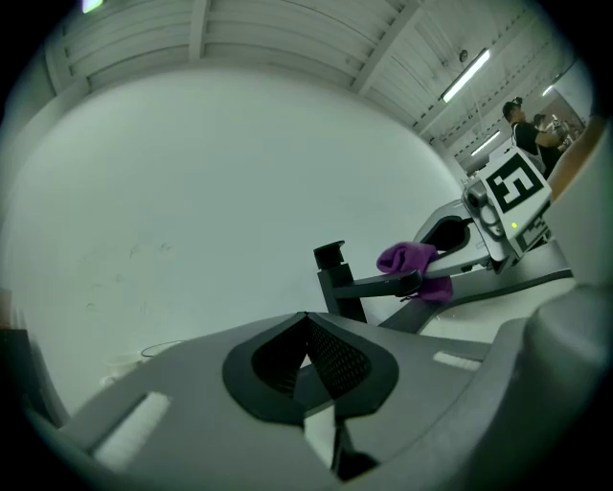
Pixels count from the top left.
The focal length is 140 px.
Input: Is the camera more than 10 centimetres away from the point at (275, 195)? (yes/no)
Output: Yes
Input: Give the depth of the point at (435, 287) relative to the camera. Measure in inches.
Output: 6.2 inches
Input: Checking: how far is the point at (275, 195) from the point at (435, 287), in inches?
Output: 13.2 inches
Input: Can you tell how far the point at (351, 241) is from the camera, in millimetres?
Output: 341 millimetres
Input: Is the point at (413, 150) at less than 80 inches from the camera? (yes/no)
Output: Yes
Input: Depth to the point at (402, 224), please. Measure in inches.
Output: 17.9 inches
